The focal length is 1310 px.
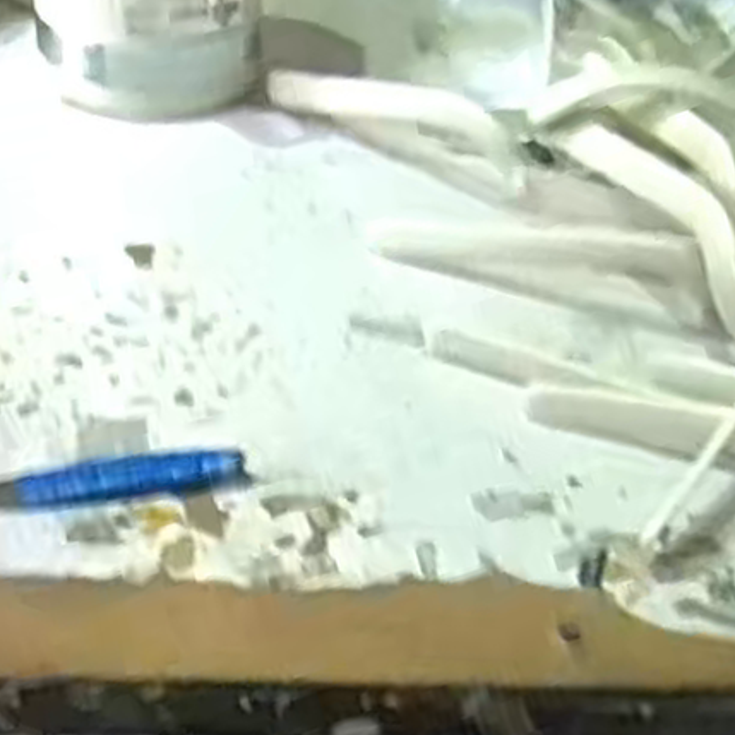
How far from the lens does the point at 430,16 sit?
0.98 meters

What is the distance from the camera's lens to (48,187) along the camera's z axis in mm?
770

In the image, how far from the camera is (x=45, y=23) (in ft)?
2.78

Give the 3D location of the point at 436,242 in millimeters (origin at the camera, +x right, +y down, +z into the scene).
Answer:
(40, -74, 768)

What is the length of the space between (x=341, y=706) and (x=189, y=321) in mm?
230

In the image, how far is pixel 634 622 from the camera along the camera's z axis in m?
0.55

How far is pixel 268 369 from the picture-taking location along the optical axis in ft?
2.16

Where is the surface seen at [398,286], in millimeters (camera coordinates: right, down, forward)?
(17, -45, 720)

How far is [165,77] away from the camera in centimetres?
83.9

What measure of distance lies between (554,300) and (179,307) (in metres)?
0.21

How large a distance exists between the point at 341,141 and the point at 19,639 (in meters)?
0.43

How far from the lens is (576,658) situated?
550 mm

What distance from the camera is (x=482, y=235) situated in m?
0.77

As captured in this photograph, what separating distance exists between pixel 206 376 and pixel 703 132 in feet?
0.95

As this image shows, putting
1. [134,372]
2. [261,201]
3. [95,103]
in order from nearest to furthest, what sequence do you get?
1. [134,372]
2. [261,201]
3. [95,103]

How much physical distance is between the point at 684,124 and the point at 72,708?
17.01 inches

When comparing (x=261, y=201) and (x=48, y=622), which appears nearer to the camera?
(x=48, y=622)

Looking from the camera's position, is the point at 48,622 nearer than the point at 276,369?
Yes

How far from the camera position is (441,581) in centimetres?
56.1

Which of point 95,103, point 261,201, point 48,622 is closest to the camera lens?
point 48,622

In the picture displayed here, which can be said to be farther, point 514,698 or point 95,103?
point 95,103

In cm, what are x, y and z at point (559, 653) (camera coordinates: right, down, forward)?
(7.8, 11.6, 54.9)

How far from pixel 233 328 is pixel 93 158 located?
0.19m
